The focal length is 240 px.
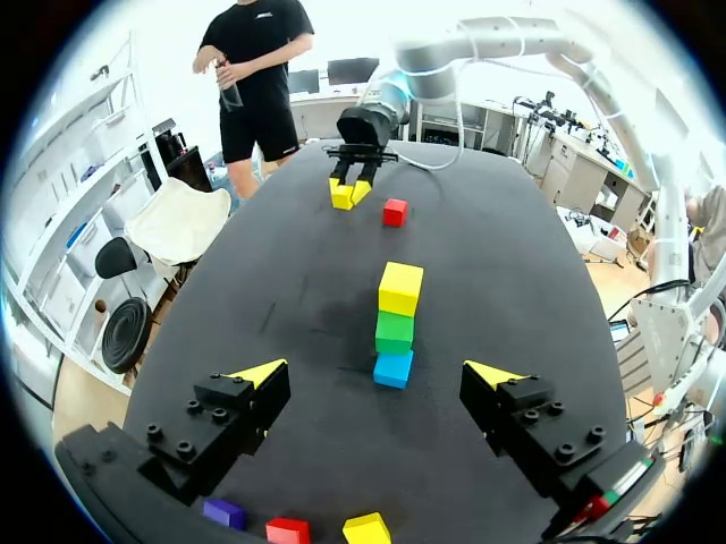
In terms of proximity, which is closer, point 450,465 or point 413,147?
point 450,465

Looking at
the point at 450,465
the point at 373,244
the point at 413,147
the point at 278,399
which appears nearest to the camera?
the point at 278,399

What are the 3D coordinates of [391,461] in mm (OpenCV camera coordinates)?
(16, 165, 166)

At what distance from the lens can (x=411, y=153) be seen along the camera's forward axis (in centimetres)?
58.0

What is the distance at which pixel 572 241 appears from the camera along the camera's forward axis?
0.357 metres

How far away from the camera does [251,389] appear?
0.068 metres

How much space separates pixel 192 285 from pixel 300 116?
11.104 feet

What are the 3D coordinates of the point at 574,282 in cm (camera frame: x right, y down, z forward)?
(32.9, 0.9, 29.1)

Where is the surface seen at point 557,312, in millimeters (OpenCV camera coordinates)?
(256, 49, 259)

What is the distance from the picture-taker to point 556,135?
1.294 m

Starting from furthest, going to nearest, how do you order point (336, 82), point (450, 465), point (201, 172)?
1. point (336, 82)
2. point (201, 172)
3. point (450, 465)

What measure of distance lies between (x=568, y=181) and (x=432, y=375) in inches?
79.12

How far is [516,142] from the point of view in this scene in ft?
6.629

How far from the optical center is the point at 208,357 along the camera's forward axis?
0.226m

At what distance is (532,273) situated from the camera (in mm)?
306

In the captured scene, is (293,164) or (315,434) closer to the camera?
(315,434)

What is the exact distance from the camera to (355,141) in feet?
1.236

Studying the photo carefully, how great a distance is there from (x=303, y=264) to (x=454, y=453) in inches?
11.50

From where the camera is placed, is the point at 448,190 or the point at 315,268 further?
the point at 448,190

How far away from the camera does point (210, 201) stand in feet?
3.487

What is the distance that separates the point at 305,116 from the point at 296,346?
11.431 ft

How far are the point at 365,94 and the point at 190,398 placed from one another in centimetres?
56.5

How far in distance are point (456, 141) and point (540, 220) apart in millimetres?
2409
